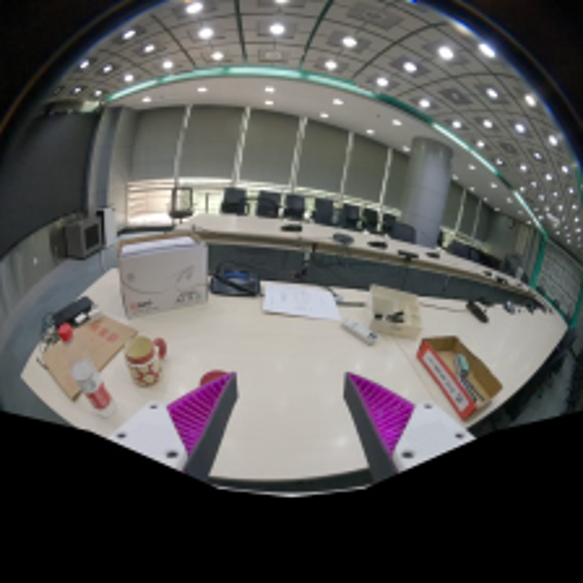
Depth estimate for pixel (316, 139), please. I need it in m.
4.67 metres

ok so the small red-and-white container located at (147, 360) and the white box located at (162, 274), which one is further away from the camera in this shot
the white box

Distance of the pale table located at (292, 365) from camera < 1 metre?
yes

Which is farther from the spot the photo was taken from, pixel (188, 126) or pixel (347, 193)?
pixel (347, 193)

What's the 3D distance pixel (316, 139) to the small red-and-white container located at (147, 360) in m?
5.83 metres

